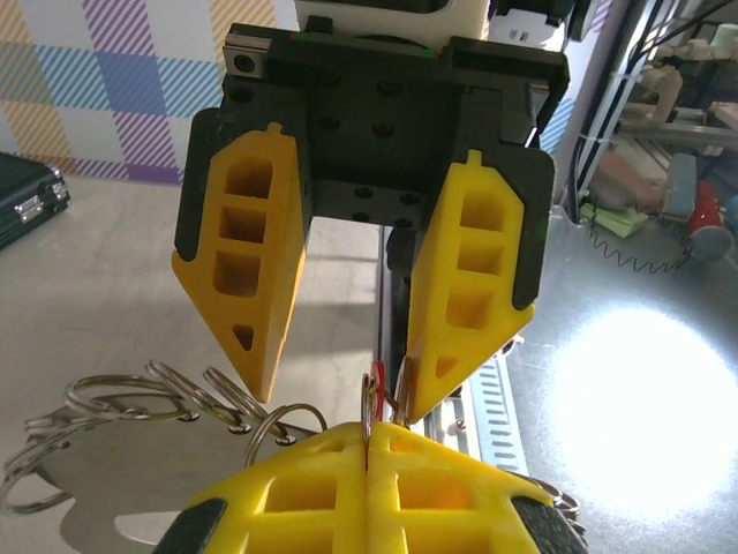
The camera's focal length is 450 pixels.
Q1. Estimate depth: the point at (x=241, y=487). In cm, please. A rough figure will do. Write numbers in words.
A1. seven centimetres

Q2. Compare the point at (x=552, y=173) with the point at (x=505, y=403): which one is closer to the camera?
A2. the point at (x=552, y=173)

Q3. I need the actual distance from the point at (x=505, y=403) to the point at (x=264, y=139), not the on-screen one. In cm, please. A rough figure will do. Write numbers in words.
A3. forty centimetres

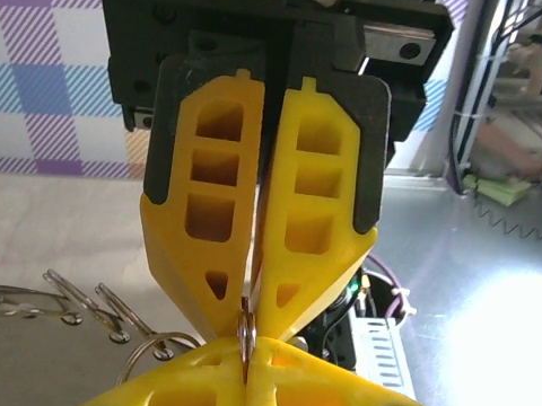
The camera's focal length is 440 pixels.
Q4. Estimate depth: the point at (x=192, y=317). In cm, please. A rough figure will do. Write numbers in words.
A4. ten centimetres

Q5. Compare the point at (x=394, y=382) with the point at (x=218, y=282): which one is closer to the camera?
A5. the point at (x=218, y=282)

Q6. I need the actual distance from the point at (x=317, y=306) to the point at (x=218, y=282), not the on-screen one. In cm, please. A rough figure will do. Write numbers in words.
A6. two centimetres

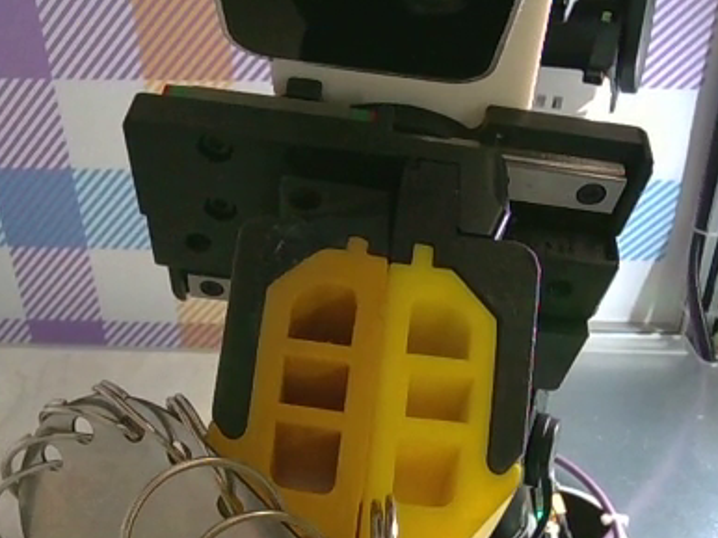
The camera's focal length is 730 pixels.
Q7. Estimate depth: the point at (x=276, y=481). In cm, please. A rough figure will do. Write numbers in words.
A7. twelve centimetres

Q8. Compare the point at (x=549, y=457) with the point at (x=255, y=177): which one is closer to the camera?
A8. the point at (x=255, y=177)

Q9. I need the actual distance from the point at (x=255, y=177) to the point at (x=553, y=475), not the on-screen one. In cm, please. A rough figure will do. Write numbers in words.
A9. forty-nine centimetres

